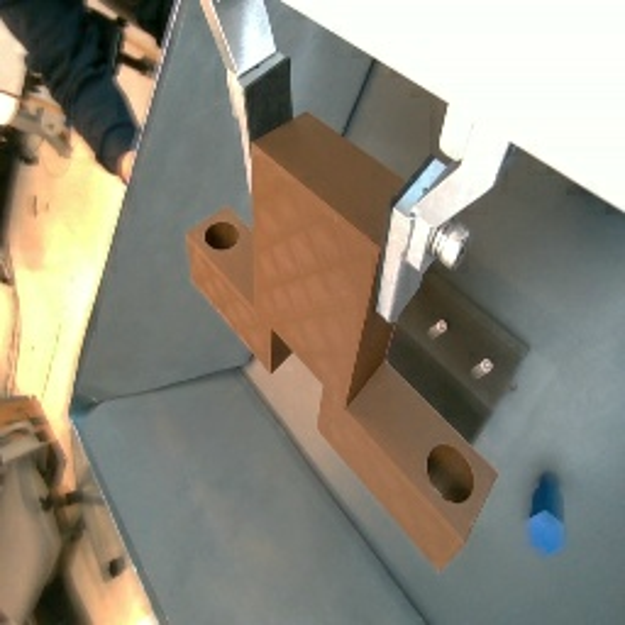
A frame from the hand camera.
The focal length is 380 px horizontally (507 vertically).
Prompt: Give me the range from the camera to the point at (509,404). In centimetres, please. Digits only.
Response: 35.7

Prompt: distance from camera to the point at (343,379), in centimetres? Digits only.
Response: 15.0

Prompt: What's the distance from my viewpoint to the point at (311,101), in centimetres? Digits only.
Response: 44.3

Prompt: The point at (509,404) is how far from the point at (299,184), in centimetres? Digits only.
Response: 31.6

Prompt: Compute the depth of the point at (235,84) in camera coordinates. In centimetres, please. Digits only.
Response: 12.9

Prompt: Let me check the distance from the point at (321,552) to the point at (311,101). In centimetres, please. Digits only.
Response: 39.0

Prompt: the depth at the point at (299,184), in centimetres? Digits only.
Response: 12.6

